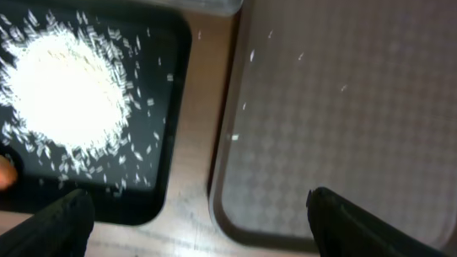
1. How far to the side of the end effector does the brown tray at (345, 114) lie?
158 mm to the right
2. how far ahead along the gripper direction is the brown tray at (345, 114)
189 mm
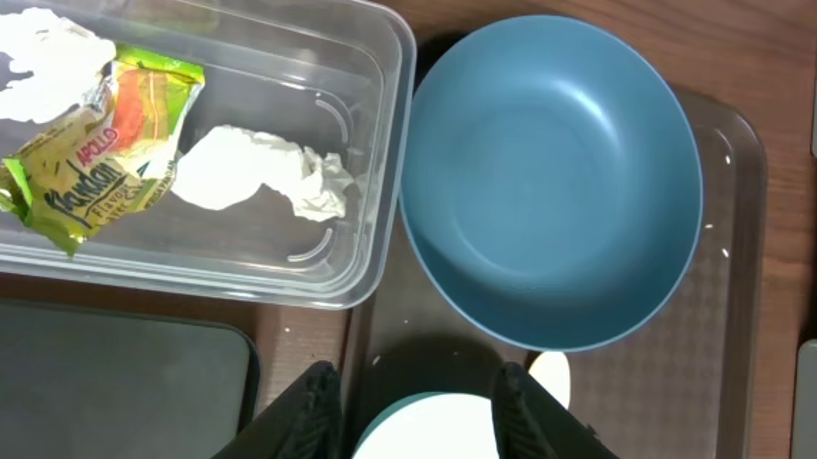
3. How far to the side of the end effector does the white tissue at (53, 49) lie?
186 mm to the left
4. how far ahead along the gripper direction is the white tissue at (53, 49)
181 mm
